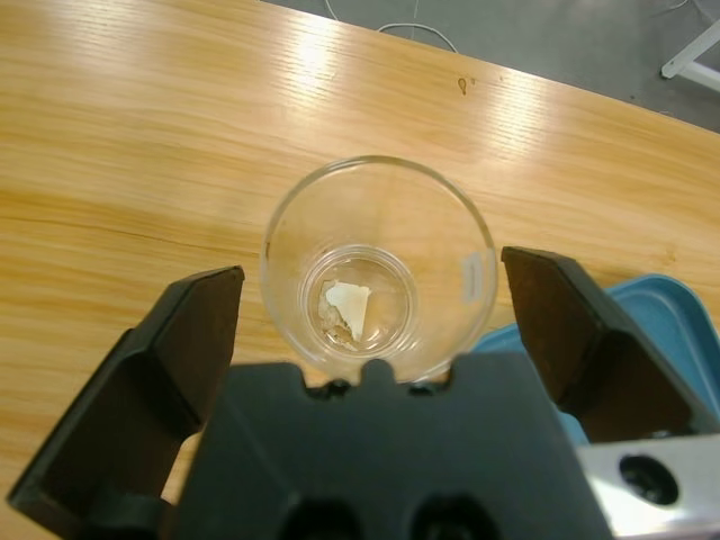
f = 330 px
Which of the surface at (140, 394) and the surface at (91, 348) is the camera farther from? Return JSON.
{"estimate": "surface at (91, 348)"}

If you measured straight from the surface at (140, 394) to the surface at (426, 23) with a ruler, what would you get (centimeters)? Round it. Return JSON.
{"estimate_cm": 148}

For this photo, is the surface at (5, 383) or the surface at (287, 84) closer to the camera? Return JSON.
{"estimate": "surface at (5, 383)"}

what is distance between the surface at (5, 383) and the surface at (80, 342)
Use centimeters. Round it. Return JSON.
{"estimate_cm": 4}

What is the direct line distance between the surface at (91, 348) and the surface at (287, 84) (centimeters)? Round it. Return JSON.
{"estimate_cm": 18}

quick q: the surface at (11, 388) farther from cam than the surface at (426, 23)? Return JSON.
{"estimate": false}

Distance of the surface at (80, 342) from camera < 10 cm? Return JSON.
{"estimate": false}

